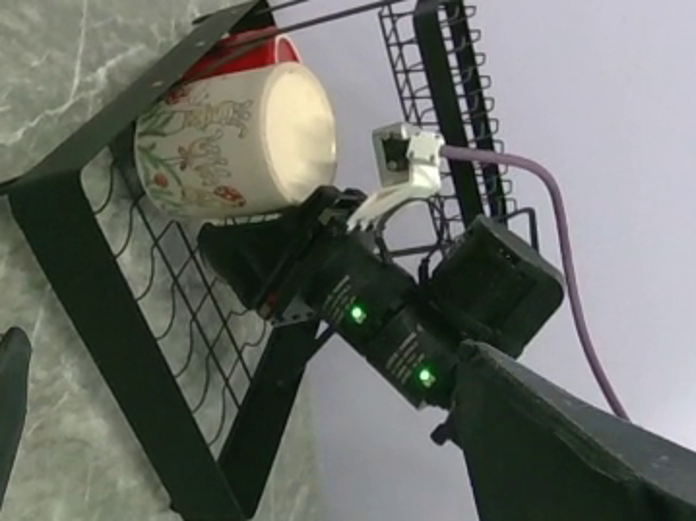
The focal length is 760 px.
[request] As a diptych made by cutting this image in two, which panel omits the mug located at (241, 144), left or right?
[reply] Right.
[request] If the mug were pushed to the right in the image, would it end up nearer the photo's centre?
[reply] Yes.
